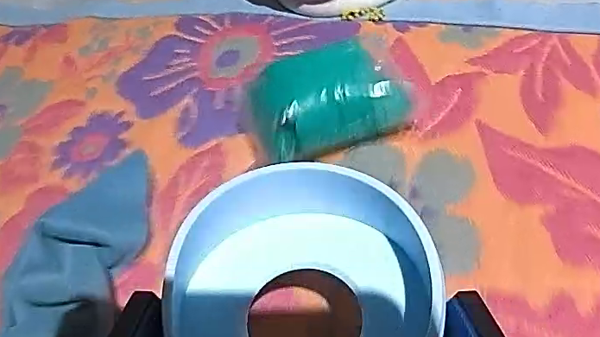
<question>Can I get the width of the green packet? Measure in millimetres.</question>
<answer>36 mm.</answer>
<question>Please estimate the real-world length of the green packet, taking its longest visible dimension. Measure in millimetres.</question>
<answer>56 mm.</answer>
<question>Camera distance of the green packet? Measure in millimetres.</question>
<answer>180 mm.</answer>
